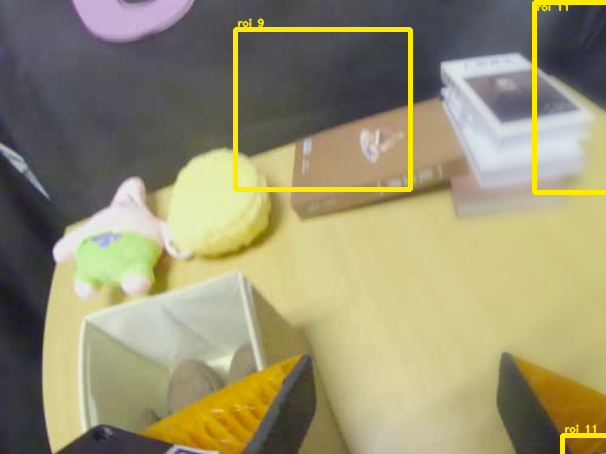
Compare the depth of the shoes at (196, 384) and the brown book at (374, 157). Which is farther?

The brown book

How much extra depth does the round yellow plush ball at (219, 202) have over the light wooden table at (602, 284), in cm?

Roughly 16.9 cm

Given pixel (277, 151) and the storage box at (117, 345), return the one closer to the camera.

The storage box at (117, 345)

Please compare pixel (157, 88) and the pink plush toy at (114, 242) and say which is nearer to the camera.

The pink plush toy at (114, 242)

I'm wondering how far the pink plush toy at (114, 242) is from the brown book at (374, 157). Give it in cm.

Roughly 41.5 cm

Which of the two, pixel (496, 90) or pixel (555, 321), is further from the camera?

Pixel (496, 90)

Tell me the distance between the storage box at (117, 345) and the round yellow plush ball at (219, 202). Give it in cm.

Roughly 25.9 cm

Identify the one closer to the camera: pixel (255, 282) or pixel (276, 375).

Pixel (276, 375)

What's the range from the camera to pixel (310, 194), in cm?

Roughly 58.1 cm

